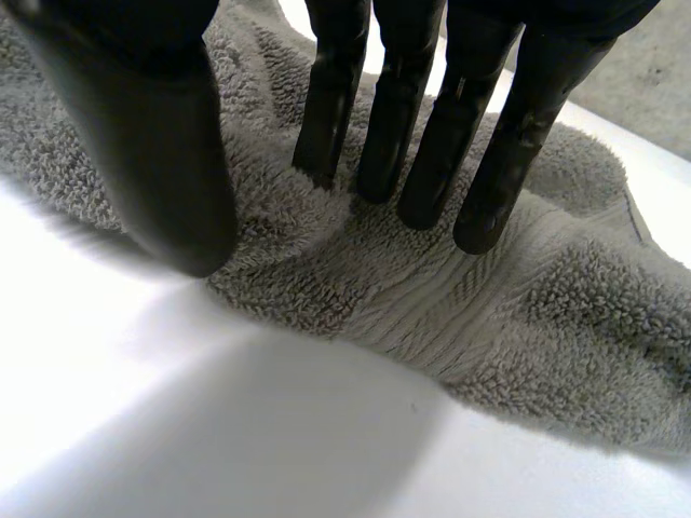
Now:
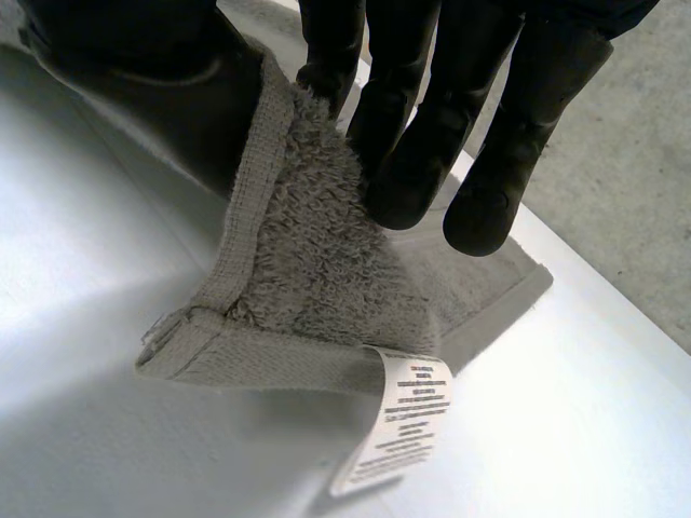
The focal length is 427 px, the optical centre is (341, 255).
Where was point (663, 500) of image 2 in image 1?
out of view
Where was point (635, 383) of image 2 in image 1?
out of view
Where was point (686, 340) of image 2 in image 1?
out of view
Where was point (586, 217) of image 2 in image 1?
out of view
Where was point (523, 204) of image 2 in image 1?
[640, 137]
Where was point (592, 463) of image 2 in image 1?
out of view
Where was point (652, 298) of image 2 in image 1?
out of view
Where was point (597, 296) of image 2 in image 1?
out of view
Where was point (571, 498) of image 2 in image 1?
out of view
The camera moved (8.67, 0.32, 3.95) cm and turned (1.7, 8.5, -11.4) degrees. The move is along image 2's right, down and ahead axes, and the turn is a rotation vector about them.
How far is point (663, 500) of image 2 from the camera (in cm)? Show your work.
Same point in image 1: out of view, so can't triangulate
Estimated depth ≈ 29.7 cm
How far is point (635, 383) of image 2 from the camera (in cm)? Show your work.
Same point in image 1: out of view, so can't triangulate
Estimated depth ≈ 39.7 cm
